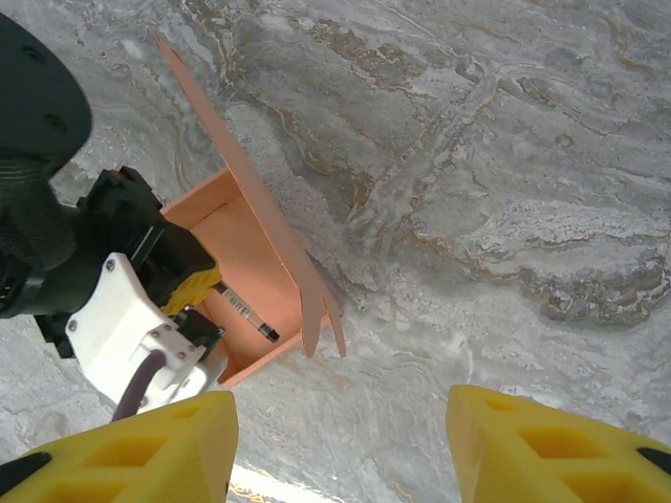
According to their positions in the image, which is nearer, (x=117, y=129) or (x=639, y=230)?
(x=639, y=230)

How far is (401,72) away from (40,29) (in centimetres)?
40.5

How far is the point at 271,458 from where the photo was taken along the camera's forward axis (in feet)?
1.094

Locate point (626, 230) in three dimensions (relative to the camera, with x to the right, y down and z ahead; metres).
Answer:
(0.234, -0.018, 0.327)

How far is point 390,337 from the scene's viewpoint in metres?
0.338

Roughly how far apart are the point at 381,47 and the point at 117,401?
0.362 metres

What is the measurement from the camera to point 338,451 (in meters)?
0.327

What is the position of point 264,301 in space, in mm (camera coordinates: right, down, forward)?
(-63, 43, 357)

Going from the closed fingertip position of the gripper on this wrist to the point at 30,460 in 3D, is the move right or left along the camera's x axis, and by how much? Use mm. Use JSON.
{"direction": "left", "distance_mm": 49}

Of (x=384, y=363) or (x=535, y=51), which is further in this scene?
(x=535, y=51)

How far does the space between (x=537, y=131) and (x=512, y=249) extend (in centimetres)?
10.8

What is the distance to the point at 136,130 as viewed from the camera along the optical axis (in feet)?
1.345

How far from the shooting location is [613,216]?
33.0 cm

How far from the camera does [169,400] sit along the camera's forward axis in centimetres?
19.2

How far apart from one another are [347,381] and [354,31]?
0.327 m

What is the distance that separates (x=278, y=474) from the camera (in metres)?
0.330

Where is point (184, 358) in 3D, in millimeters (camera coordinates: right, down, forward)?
(-70, 49, 186)

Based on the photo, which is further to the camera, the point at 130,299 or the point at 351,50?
the point at 351,50

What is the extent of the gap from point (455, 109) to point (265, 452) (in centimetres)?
33.8

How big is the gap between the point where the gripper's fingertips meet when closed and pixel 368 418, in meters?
0.256

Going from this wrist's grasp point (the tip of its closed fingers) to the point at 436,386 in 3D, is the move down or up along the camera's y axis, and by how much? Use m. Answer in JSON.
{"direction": "down", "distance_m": 0.072}

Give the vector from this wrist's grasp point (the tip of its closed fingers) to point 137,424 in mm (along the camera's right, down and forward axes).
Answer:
(-38, -4, -19)

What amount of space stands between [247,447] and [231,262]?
158 mm

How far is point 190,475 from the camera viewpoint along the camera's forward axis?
6.8 centimetres

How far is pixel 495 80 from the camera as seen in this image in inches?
14.43

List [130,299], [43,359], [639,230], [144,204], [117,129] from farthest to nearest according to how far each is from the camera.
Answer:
[117,129] → [43,359] → [639,230] → [144,204] → [130,299]

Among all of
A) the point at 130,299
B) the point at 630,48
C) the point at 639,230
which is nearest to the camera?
the point at 130,299
